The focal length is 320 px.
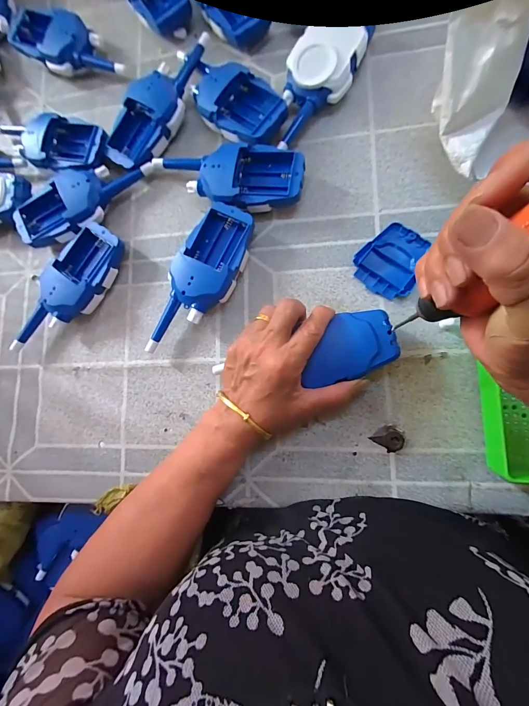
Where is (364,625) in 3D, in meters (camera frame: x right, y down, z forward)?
(0.053, 0.145, 0.169)

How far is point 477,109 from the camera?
10.09 inches

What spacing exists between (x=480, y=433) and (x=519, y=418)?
4.4 centimetres

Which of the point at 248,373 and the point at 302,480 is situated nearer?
the point at 248,373

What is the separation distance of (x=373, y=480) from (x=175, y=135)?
0.417m

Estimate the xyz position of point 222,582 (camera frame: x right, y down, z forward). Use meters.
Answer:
(-0.027, 0.145, 0.201)

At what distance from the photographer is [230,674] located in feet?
0.515

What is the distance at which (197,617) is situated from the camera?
184 mm

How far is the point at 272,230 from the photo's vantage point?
0.335 metres

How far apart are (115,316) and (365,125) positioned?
33.4 cm

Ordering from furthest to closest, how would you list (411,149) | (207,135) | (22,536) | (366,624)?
(22,536)
(207,135)
(411,149)
(366,624)

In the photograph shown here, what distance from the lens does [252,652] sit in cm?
16.4

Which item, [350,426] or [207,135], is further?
[207,135]

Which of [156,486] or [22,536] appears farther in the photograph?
[22,536]

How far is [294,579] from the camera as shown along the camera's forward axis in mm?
200

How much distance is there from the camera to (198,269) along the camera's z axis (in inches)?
12.29

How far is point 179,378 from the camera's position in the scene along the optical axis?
337 millimetres

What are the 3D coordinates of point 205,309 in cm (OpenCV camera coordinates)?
(-6.0, -4.4, 32.2)

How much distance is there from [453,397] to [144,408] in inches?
12.00

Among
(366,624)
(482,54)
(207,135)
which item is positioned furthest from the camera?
(207,135)

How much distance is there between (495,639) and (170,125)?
0.475 metres

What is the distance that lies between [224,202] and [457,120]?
0.696 feet

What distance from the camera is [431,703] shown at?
0.449 ft
